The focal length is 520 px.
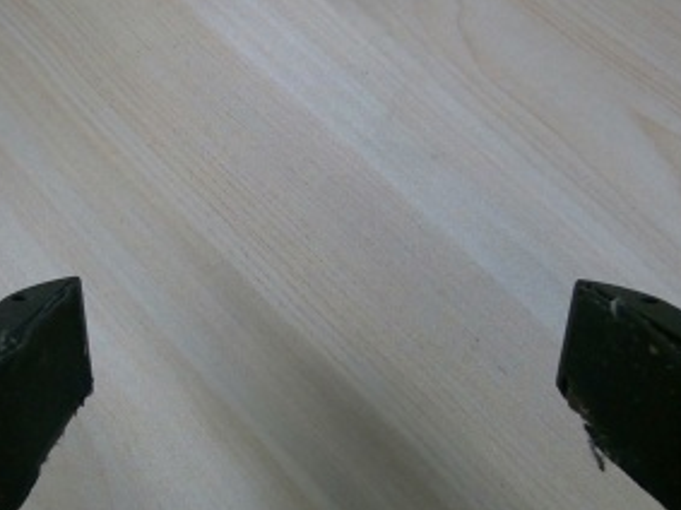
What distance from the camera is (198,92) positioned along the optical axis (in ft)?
0.569

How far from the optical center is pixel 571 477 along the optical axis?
14.6 centimetres

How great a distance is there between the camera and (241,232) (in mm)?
161

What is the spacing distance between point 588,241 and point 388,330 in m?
0.065

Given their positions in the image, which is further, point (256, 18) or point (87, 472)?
point (256, 18)

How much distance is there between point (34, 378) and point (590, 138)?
167mm

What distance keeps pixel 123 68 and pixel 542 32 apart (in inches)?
5.57

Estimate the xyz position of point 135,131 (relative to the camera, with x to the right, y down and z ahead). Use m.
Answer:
(-0.068, -0.042, 0.169)

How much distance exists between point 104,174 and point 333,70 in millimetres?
83

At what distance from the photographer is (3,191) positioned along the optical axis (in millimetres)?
162

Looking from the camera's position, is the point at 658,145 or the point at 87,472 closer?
the point at 87,472

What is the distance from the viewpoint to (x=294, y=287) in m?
0.157

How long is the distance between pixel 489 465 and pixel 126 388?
10.4 centimetres

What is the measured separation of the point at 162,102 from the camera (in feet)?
0.565

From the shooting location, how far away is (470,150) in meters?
0.170

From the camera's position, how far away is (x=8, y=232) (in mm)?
158

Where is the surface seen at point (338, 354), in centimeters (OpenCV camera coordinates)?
(-0.1, 2.9, 15.2)

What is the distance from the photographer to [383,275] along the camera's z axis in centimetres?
15.9

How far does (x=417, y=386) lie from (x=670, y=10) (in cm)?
14.8

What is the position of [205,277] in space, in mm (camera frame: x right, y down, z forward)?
(-41, 7, 157)
